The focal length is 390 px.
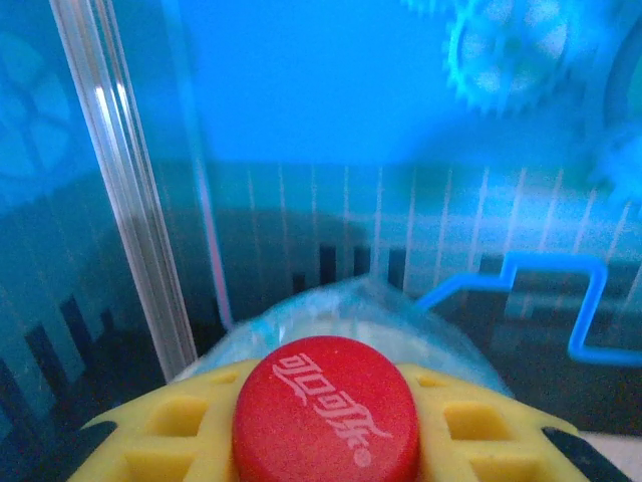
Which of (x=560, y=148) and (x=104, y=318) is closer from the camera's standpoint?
(x=560, y=148)

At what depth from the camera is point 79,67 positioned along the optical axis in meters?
0.380

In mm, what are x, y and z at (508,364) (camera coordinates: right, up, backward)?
(256, -169, -531)

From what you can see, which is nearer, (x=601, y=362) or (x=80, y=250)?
(x=80, y=250)

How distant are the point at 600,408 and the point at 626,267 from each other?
0.231 meters

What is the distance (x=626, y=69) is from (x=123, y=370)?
0.628 metres

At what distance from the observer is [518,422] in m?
0.063

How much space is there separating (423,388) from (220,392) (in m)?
0.039

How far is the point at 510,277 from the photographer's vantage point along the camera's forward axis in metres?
0.470

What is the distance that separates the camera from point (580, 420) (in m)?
0.558

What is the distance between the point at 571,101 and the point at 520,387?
38.4 cm

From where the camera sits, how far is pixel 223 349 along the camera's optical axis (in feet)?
0.943

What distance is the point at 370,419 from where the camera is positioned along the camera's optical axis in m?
0.063

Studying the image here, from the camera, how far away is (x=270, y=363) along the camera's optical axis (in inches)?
2.88

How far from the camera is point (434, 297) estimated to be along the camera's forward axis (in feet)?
1.636

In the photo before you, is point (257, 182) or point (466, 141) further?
point (257, 182)

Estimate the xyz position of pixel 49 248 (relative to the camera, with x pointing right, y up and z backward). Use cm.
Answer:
(-25.6, -0.8, -36.5)
